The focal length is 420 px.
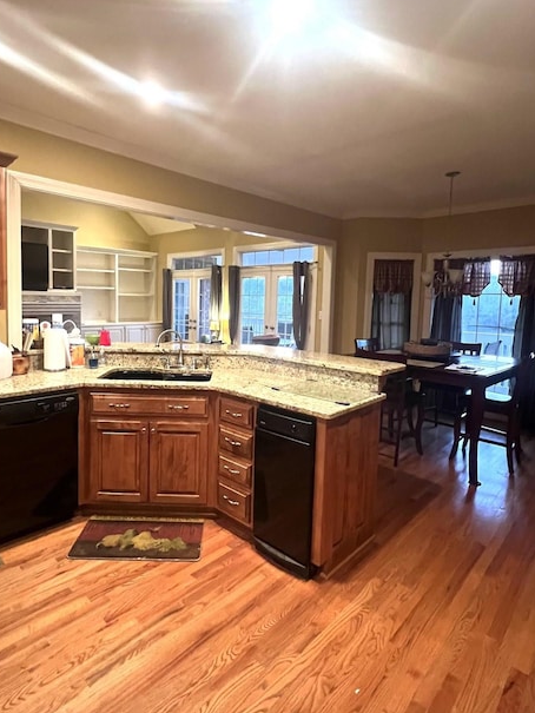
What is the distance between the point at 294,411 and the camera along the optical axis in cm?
230

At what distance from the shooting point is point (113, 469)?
272cm

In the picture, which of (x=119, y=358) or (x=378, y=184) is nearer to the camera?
(x=119, y=358)

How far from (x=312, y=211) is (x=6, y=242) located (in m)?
4.02

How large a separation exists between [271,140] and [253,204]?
4.45 feet

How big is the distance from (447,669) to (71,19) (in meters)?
3.30

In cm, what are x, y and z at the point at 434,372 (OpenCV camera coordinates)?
(148, 13, 395)

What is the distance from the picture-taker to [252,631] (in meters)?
1.99

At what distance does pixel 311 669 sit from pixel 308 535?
1.97ft

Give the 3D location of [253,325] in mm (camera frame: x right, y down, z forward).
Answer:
(-277, -578, 7418)

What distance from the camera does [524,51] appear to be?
2.15 metres

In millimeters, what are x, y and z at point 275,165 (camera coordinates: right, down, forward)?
(59, -1863, 3947)

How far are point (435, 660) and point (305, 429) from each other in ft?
3.57

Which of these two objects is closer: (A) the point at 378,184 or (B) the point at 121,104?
(B) the point at 121,104

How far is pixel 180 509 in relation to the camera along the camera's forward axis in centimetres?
285

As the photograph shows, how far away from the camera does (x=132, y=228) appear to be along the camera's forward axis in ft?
25.8

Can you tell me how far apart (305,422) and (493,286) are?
440 centimetres

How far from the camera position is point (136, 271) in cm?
809

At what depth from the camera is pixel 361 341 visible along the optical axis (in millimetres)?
5005

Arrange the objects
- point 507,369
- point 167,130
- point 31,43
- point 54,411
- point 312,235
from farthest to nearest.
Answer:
point 312,235 → point 507,369 → point 167,130 → point 54,411 → point 31,43

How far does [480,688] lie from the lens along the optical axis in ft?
6.01

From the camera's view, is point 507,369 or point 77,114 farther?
point 507,369

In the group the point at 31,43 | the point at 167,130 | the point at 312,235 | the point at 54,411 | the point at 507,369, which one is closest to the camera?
the point at 31,43
